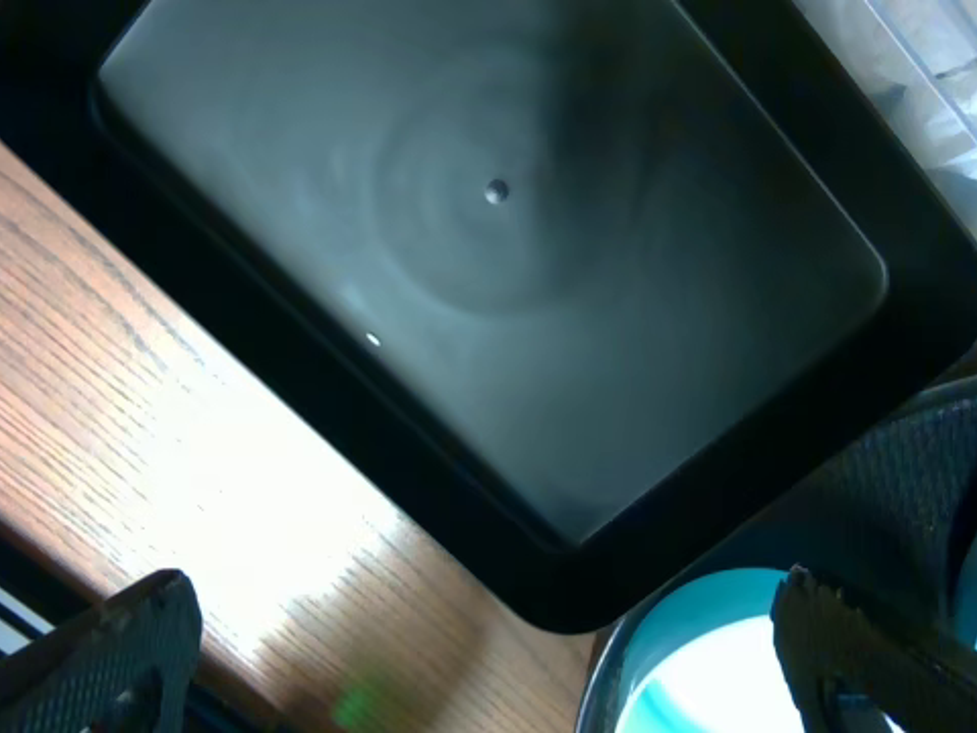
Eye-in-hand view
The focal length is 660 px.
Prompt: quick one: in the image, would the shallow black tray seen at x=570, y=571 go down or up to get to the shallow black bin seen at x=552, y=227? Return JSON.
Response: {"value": "up"}

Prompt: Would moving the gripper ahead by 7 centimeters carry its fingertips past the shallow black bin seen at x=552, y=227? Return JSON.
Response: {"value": false}

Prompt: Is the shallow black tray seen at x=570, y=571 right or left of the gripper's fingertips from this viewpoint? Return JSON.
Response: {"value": "right"}

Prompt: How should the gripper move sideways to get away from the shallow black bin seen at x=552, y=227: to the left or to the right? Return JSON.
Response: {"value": "left"}

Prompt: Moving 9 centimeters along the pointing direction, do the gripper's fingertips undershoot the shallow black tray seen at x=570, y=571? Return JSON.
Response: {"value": true}

